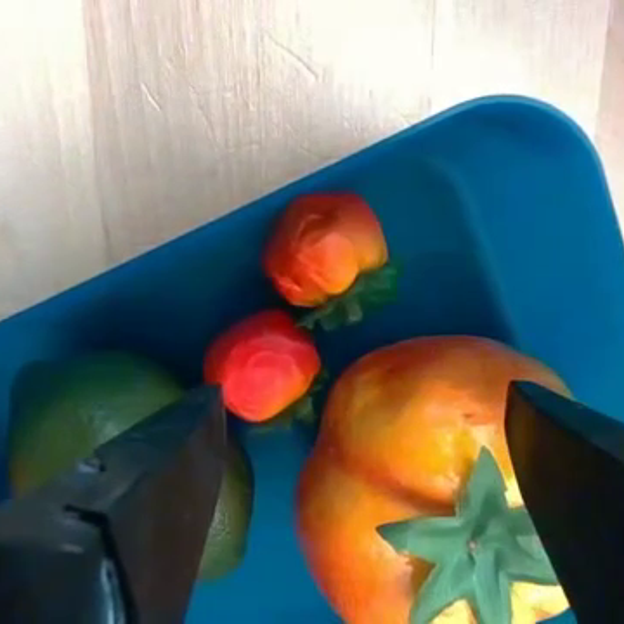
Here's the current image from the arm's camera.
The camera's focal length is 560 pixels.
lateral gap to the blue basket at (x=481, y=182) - 37 millimetres right
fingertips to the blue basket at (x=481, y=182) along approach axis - 64 millimetres
